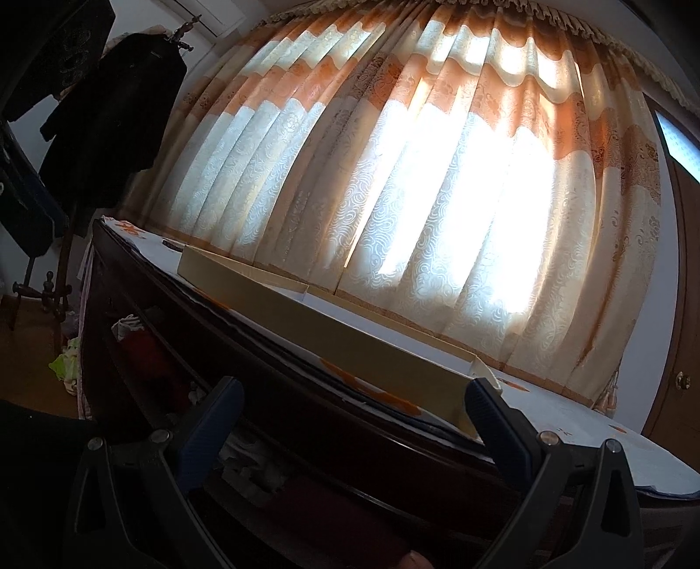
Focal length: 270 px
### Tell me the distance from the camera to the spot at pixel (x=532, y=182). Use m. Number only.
0.542

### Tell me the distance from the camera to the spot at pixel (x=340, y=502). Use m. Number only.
0.111

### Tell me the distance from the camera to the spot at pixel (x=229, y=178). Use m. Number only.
0.849

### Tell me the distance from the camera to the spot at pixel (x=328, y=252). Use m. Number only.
0.722

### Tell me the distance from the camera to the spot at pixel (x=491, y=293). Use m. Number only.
0.565

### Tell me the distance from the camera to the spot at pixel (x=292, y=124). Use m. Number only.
0.803

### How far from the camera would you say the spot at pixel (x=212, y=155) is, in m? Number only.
0.928

